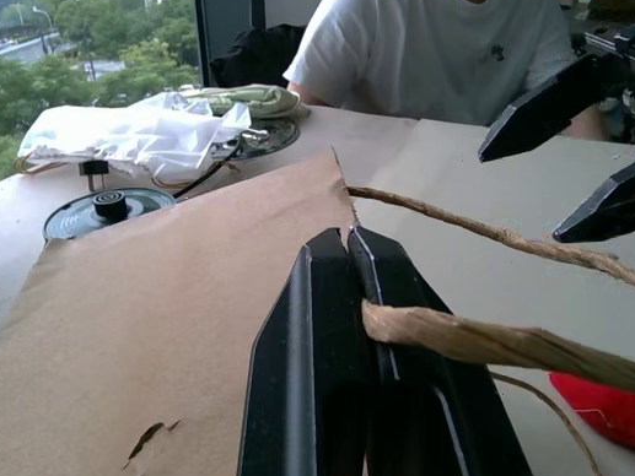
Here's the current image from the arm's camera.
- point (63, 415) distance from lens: 0.137 m
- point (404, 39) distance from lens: 0.794 m
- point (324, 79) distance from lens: 0.805 m
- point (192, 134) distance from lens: 0.512 m
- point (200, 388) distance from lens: 0.119 m
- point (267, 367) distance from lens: 0.063 m
